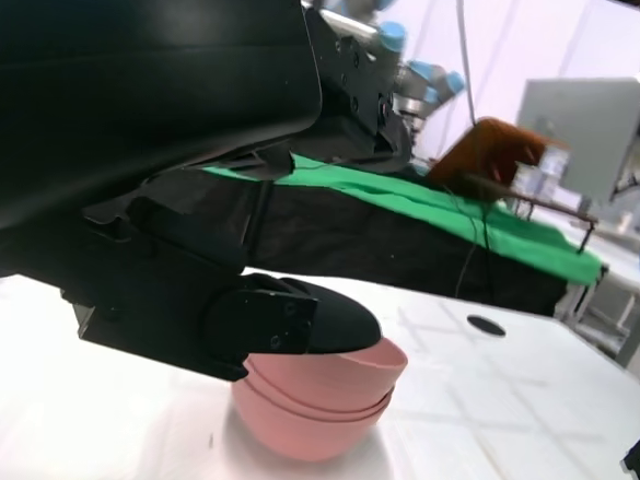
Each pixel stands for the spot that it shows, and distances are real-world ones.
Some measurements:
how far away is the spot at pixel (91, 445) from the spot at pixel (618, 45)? The distance is about 2667 millimeters.
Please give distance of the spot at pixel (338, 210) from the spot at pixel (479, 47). My estimate is 1558 millimeters.
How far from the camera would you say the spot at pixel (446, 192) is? I'd estimate 1169 millimeters.
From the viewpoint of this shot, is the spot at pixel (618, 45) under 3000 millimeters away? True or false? True.
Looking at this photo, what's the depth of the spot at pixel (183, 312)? The camera is 97 millimeters from the spot at pixel (183, 312).
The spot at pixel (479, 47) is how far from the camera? 1998 millimeters or so.
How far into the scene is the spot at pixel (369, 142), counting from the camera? It's about 132 millimeters away.
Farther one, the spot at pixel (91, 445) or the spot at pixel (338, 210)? The spot at pixel (338, 210).
